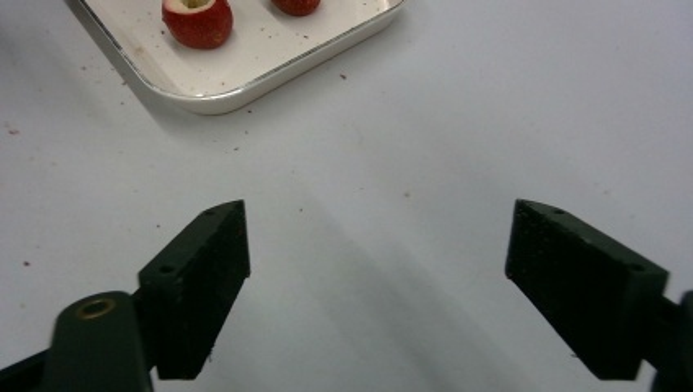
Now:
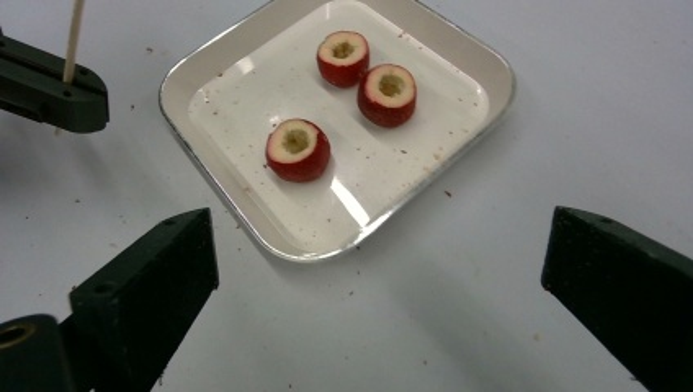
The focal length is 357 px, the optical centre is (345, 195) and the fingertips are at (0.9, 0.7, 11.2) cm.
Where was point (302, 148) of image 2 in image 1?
[200, 5]
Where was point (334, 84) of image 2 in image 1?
out of view
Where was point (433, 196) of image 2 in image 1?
[329, 77]
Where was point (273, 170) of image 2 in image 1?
[170, 29]
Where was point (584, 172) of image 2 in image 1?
[465, 74]
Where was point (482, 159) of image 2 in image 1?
[378, 52]
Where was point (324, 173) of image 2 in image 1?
[224, 44]
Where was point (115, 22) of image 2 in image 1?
out of view
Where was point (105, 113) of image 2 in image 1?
out of view
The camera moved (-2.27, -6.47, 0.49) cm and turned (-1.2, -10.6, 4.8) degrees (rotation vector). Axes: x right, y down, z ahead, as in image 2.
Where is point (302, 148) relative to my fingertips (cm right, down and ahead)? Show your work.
Match in image 1: (200, 5)
Lens distortion: small
Corrected for the turn = (200, 5) rotated by (1.2, 10.6, -4.8) degrees = (257, 16)
Parallax in y = 16 − 148 = -132 px
Pixels from centre = 16 − 195 = -179 px
Depth = (focal length × move down − pixels from centre × move ahead) ÷ parallax = (357 × (-6.47) − (-179) × 0.49) ÷ (-132) = (-2309.79 − (-87.71)) ÷ (-132) = -2222.08 ÷ (-132) = 16.8 cm
Right of the camera = (x − centre x) × depth ÷ focal length = (302 − 345) × 16.8 ÷ 357 = -2.0 cm
Down from the camera = (y − centre y) × depth ÷ focal length = (148 − 195) × 16.8 ÷ 357 = -2.2 cm
Offset = (right, down, depth) − fingertips = (-2.0, -2.2, 16.8) − (0.9, 0.7, 11.2) = (-2.9, -2.9, 5.6) cm
Between the fingers? no
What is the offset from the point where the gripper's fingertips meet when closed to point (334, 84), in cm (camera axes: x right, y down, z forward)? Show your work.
Match in image 1: out of view, so can't triangulate
Depth by eye ≈ 19.7 cm
Right of the camera = (x − centre x) × depth ÷ focal length = (334 − 345) × 19.7 ÷ 357 = -0.6 cm
Down from the camera = (y − centre y) × depth ÷ focal length = (84 − 195) × 19.7 ÷ 357 = -6.1 cm
Offset = (right, down, depth) − fingertips = (-0.6, -6.1, 19.7) − (0.9, 0.7, 11.2) = (-1.5, -6.8, 8.5) cm
Between the fingers? no
